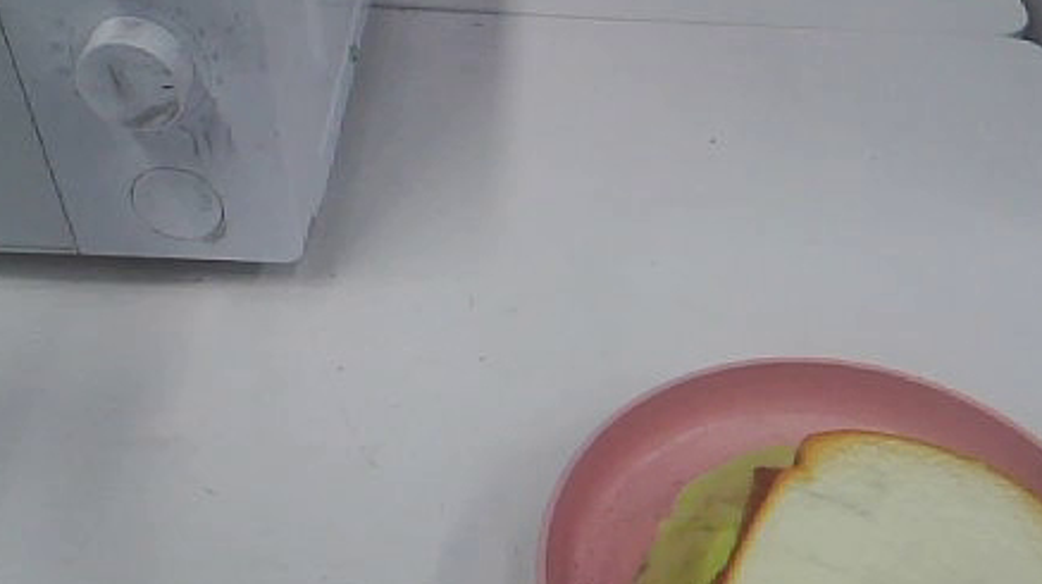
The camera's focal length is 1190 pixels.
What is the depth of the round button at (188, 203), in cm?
47.6
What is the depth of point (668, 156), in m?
0.604
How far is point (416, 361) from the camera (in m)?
0.499
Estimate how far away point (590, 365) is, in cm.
50.1
